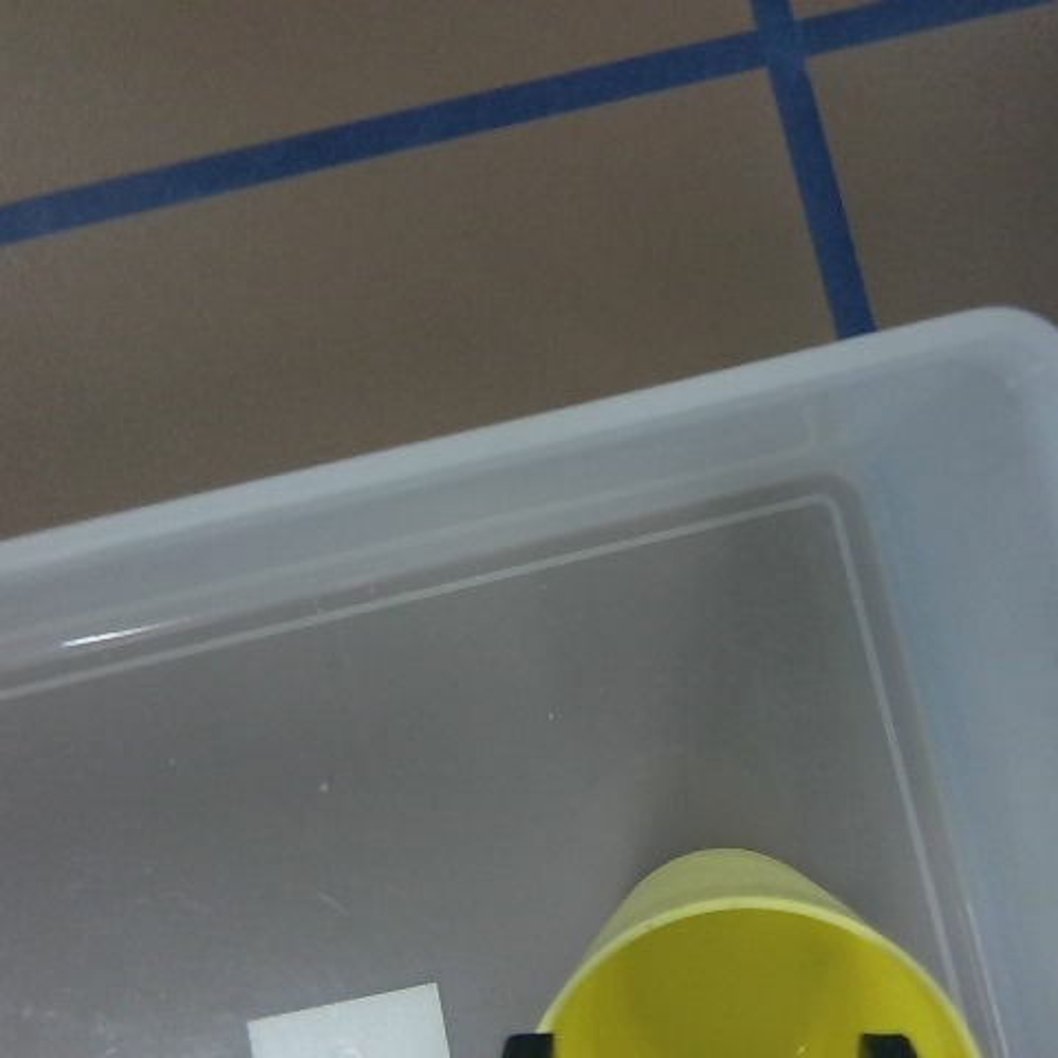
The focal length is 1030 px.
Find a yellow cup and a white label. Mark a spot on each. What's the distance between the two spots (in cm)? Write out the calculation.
Yellow cup: at (746, 970), depth ≈ 23.1 cm
White label: at (351, 1026), depth ≈ 24.0 cm
Gap across the image ≈ 9.3 cm
Depth gap = 24.0 − 23.1 = 0.9 cm
Distance = √(gap across the image² + depth gap²) = √(9.3² + 0.9²) = 9.3 cm
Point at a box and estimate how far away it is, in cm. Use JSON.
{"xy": [1032, 552], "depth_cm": 17.2}
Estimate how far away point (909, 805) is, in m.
0.247
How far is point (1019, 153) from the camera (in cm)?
26.1
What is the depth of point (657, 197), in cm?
25.7
